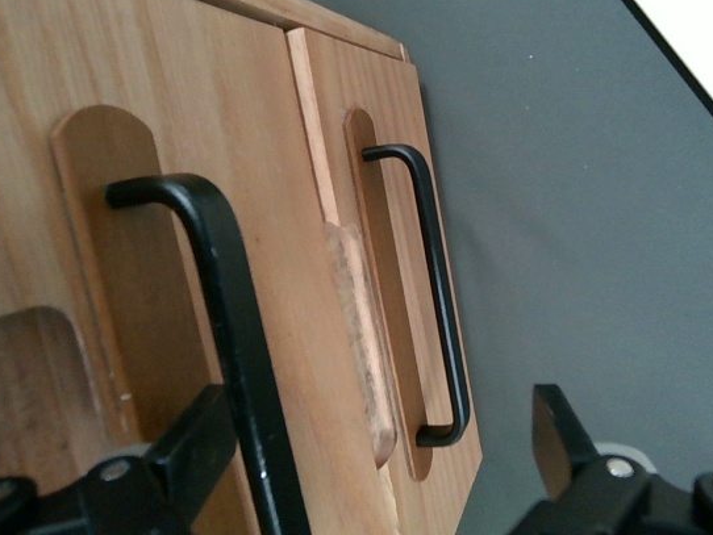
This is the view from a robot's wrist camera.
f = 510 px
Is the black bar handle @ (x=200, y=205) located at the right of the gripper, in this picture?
no
